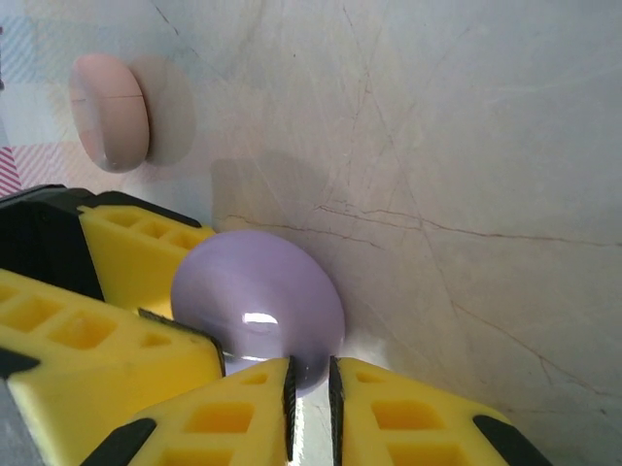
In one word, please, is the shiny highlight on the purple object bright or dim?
Bright
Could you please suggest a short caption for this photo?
Yellow grippers around a purple object
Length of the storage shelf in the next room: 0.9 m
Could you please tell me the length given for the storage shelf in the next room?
0.9 m
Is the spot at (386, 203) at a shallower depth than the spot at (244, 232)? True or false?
true
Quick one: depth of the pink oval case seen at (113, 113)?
It's about 14.8 centimetres away.
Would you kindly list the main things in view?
Yellow and black grippers, glossy purple object, pink oval object, cracked pale surface
